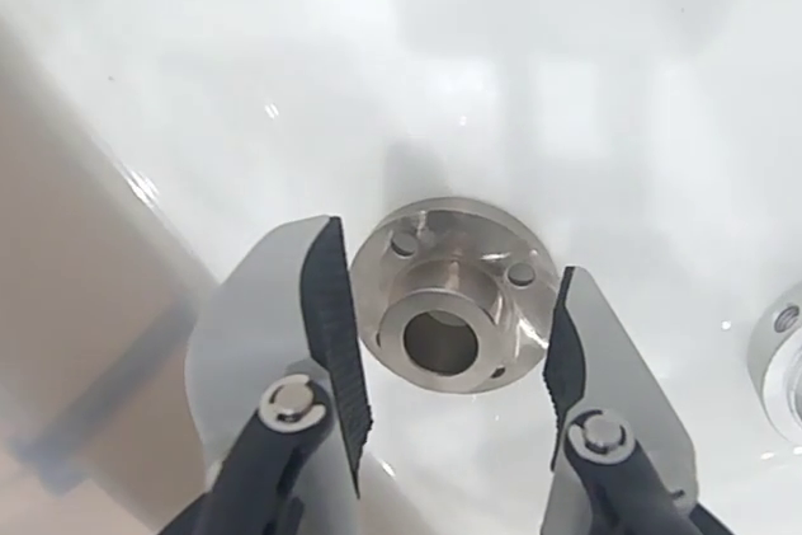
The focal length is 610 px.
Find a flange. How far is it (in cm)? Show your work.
Location: (452, 280)
Endpoints: (435, 389), (467, 199)
Apparent size = √((467 − 435)² + (389 − 199)²) = 193 px
Actual size ≈ 4.8 cm
Depth = focal length × actual size ÷ apparent size = 610 × 4.8 ÷ 193 = 15.2 cm
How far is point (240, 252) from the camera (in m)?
0.172
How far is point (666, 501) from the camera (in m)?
0.081
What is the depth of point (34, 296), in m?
0.138
